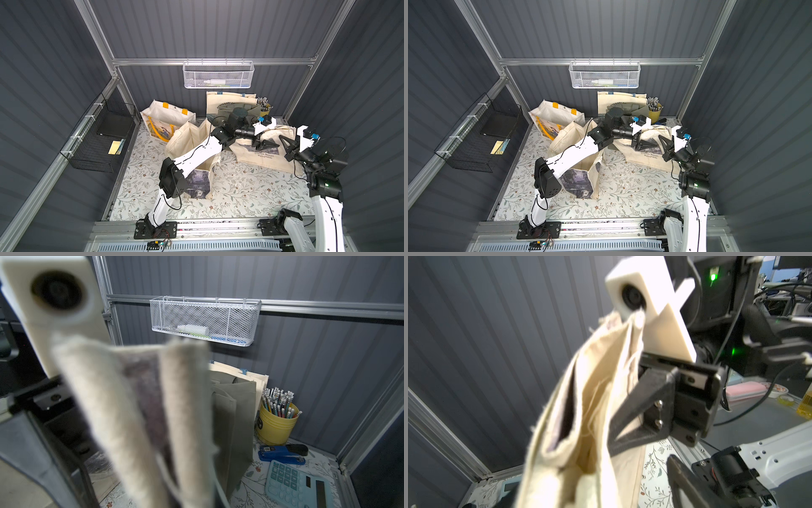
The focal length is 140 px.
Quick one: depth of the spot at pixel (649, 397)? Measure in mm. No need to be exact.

~102 mm.

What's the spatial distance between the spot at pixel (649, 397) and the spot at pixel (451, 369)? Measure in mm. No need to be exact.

~534 mm.

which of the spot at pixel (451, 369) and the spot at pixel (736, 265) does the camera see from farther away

The spot at pixel (451, 369).

